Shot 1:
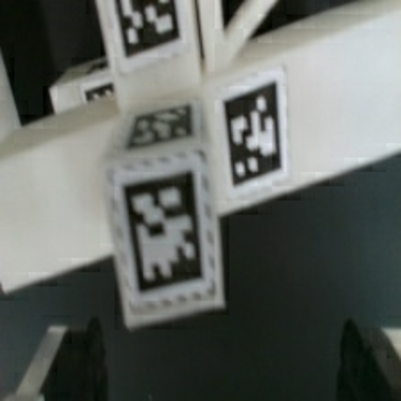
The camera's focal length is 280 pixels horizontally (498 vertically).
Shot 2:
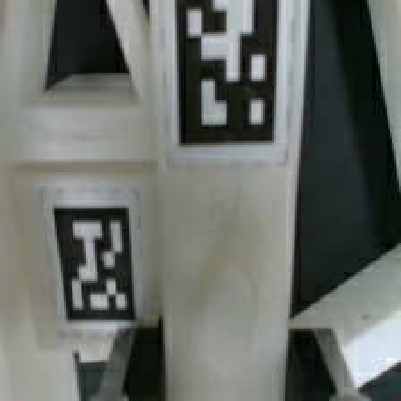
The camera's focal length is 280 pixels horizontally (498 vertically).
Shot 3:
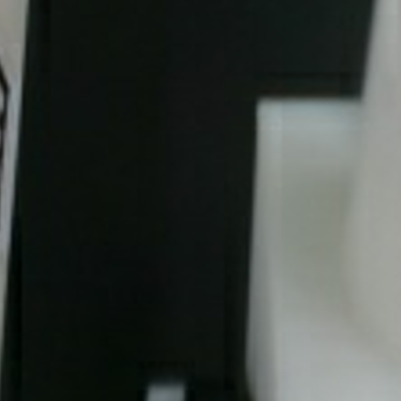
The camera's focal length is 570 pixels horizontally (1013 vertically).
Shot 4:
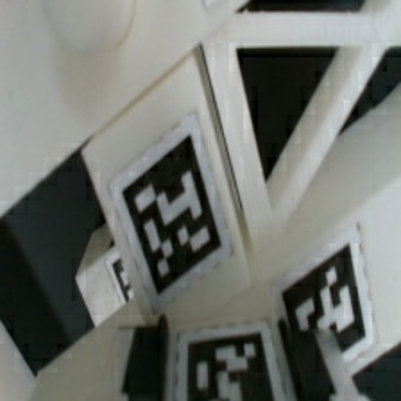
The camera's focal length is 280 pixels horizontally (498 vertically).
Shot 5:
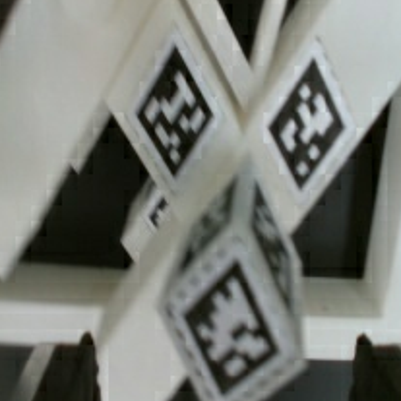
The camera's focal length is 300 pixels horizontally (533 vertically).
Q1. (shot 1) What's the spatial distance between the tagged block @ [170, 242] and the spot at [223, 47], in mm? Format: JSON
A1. {"value_mm": 45}

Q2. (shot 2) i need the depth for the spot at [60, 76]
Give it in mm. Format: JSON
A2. {"value_mm": 166}

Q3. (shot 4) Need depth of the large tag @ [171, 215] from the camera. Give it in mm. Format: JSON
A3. {"value_mm": 75}

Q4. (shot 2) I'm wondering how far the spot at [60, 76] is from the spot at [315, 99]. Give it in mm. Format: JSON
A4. {"value_mm": 149}

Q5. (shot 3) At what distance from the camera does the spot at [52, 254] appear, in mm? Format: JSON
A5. {"value_mm": 130}

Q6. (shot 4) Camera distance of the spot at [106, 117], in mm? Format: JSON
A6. {"value_mm": 68}

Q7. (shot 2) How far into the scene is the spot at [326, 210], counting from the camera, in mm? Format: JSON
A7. {"value_mm": 177}

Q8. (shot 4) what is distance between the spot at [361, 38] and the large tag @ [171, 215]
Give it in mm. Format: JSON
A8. {"value_mm": 56}

